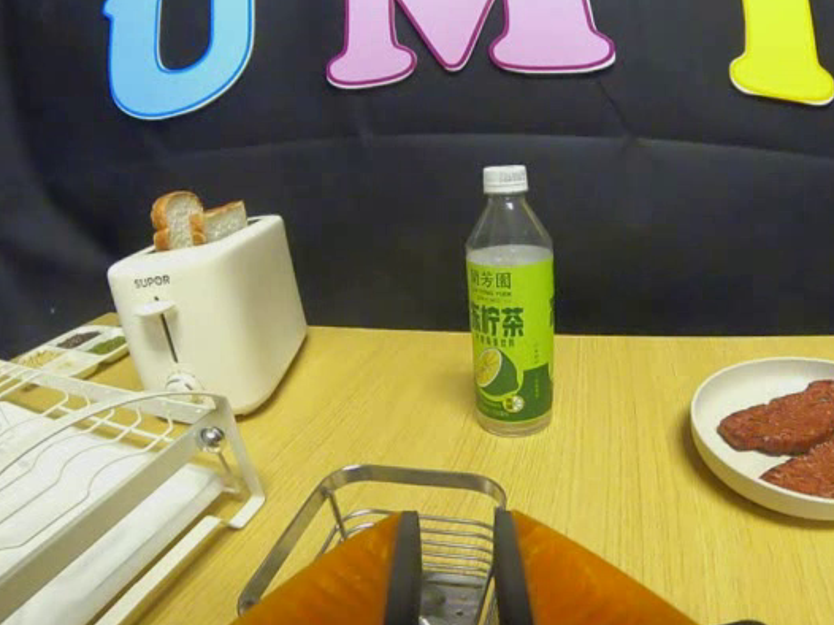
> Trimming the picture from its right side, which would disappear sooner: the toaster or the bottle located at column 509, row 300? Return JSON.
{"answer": "the bottle"}
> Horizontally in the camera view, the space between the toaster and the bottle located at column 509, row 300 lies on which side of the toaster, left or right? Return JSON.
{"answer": "right"}
